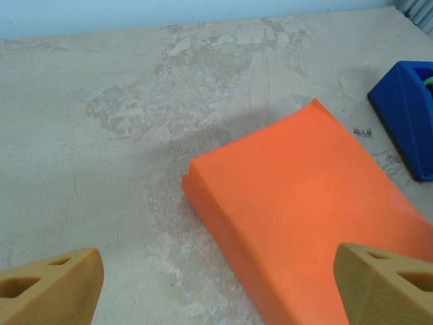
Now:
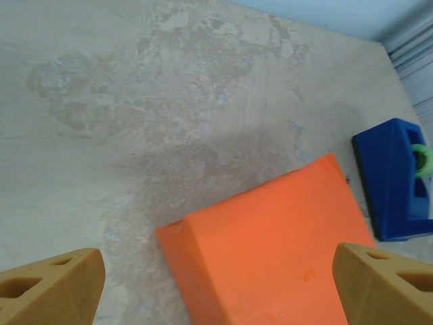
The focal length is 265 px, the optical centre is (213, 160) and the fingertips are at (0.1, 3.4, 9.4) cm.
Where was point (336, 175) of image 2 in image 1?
[326, 117]
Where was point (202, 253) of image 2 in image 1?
[204, 180]
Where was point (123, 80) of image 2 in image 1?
[147, 95]
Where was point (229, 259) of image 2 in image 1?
[227, 183]
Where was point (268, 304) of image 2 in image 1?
[265, 210]
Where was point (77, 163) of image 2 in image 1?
[123, 155]
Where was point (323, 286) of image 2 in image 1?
[317, 196]
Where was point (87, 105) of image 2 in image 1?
[125, 117]
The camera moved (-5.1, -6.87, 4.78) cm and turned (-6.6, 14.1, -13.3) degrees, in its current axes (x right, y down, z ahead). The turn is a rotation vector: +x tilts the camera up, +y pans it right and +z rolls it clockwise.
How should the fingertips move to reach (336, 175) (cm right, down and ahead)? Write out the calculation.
Same point in image 1: (326, 117)
Lens distortion: small
Without the rotation = (326, 117) rotated by (6.6, -14.1, 13.3) degrees = (267, 108)
Parallax in x = 267 - 336 = -69 px
Pixels from centre = 267 - 213 = 54 px
Depth = (focal length · move right - pixels from centre · move ahead) / parallax = (265 · (-5.1) - 54 · 4.78) / (-69) = (-1351.5 - 258.12) / (-69) = -1609.62 / (-69) = 23.3 cm
Right of the camera = (x - centre x) · depth / focal length = (336 - 213) · 23.3 / 265 = 10.8 cm
Down from the camera = (y - centre y) · depth / focal length = (175 - 160) · 23.3 / 265 = 1.3 cm
Offset = (right, down, depth) - fingertips = (10.8, 1.3, 23.3) - (0.1, 3.4, 9.4) = (10.7, -2.1, 13.9) cm
Would the fingertips close on that exact spot? no
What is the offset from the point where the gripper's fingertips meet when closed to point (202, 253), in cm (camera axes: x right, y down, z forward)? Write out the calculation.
Same point in image 1: (204, 180)
Lens distortion: small
Without the rotation = (204, 180) rotated by (6.6, -14.1, 13.3) degrees = (136, 139)
Parallax in y = 139 - 253 = -114 px
Pixels from centre = 139 - 160 = -21 px
Depth = (focal length · move down - pixels from centre · move ahead) / parallax = (265 · (-6.87) - (-21) · 4.78) / (-114) = (-1820.55 - (-100.38)) / (-114) = -1720.17 / (-114) = 15.1 cm
Right of the camera = (x - centre x) · depth / focal length = (202 - 213) · 15.1 / 265 = -0.6 cm
Down from the camera = (y - centre y) · depth / focal length = (253 - 160) · 15.1 / 265 = 5.3 cm
Offset = (right, down, depth) - fingertips = (-0.6, 5.3, 15.1) - (0.1, 3.4, 9.4) = (-0.7, 1.9, 5.7) cm
Would the fingertips close on that exact spot? no
